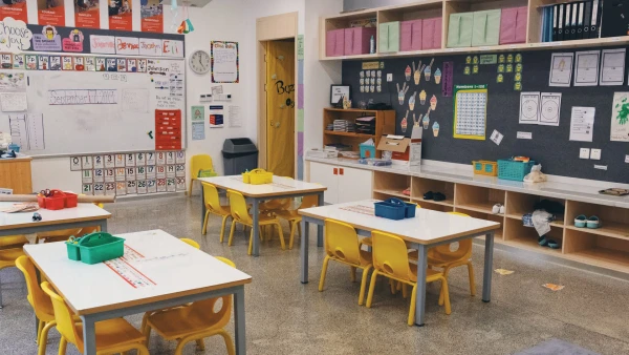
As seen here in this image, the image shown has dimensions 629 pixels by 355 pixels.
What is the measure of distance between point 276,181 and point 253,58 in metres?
3.54

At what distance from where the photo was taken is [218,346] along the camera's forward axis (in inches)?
149

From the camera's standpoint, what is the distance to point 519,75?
6.34 m

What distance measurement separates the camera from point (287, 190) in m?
5.84

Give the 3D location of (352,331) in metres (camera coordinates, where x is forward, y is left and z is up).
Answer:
(4.03, -0.26, -1.04)

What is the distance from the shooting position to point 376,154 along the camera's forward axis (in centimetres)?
780

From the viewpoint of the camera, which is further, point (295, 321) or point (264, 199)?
point (264, 199)

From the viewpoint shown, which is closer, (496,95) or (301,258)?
(301,258)

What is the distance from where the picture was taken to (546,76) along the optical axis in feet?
20.0

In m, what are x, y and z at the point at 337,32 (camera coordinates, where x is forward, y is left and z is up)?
(8.02, -0.30, 1.96)

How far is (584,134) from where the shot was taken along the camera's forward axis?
5.87 meters

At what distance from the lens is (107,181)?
848 centimetres

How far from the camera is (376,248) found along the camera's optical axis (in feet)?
13.9

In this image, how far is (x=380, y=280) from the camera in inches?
201

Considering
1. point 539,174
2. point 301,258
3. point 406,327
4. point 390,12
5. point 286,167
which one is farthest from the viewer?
point 286,167

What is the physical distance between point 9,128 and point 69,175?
3.23 ft

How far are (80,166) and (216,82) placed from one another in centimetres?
240

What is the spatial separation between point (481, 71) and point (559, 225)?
6.69 feet

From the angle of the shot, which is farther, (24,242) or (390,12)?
(390,12)

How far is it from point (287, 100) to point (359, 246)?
5423mm

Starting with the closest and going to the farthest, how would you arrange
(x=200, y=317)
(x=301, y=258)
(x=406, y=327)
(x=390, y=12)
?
(x=200, y=317), (x=406, y=327), (x=301, y=258), (x=390, y=12)

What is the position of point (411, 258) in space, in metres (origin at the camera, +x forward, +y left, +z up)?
(4.50, -0.74, -0.62)

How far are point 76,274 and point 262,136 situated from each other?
6456 millimetres
